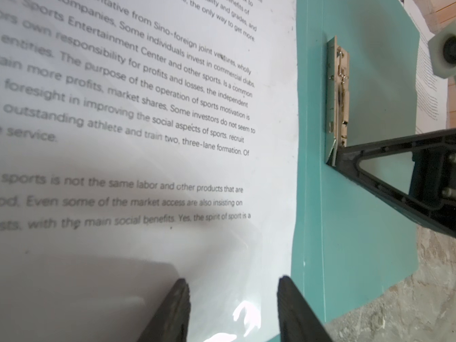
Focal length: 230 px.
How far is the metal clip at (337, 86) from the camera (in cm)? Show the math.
Actual span ≈ 8.1 cm
Edge pixels: (336, 151), (338, 46)
Apparent span = √((338 − 336)² + (151 − 46)²) = 105 px
Depth = focal length × actual span / apparent span = 230 × 8.1 / 105 = 17.7 cm
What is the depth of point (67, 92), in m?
0.076
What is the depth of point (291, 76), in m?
0.153
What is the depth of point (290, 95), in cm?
15.0
